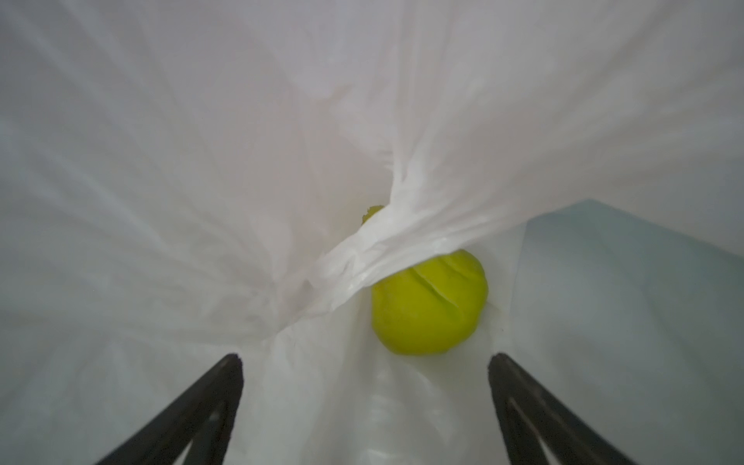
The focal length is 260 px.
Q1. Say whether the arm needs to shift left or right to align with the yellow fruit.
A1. right

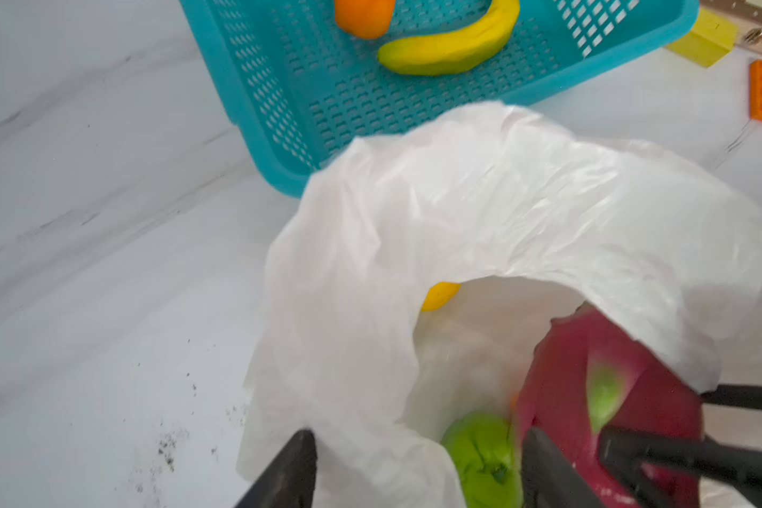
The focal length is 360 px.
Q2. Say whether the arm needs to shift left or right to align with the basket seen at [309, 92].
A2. left

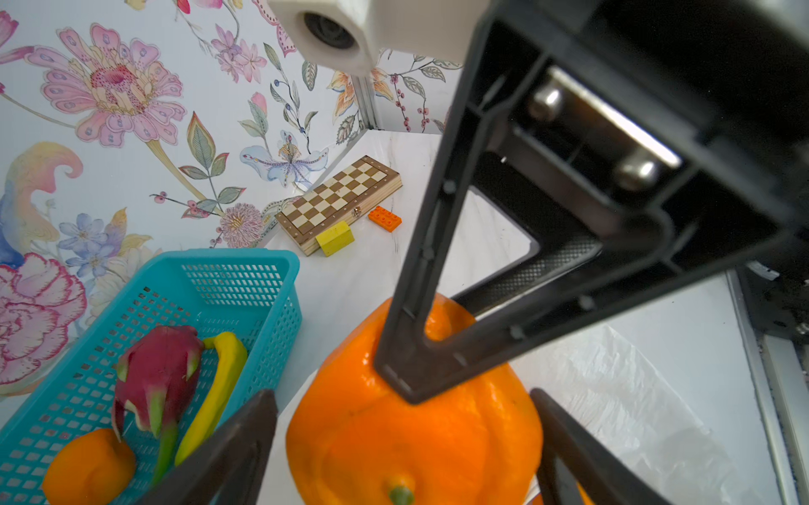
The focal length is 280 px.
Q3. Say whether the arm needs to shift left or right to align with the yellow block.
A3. left

